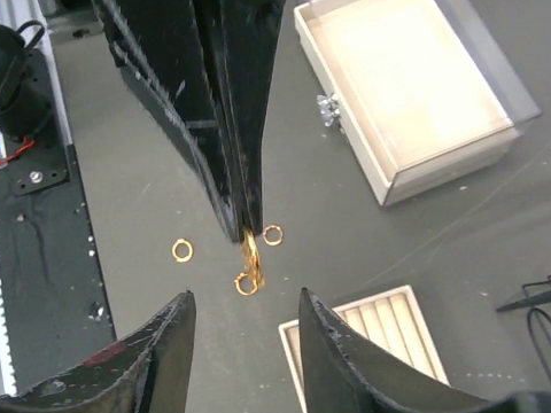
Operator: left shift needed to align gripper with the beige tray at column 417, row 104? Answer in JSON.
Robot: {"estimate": false}
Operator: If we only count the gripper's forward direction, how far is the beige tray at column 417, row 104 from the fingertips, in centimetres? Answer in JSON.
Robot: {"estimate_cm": 32.2}
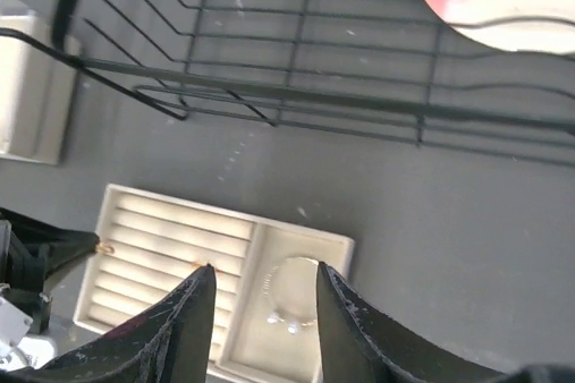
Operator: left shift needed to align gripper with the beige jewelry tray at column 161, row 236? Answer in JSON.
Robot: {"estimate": true}
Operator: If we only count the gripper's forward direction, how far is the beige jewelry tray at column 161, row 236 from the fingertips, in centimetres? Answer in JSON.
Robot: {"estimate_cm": 16.5}
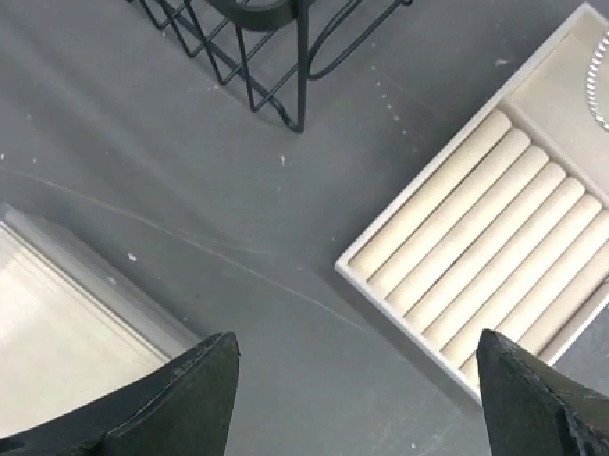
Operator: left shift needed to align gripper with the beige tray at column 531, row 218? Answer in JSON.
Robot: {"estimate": false}
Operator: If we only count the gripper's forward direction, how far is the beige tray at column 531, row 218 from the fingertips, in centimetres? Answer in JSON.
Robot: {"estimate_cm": 16.4}
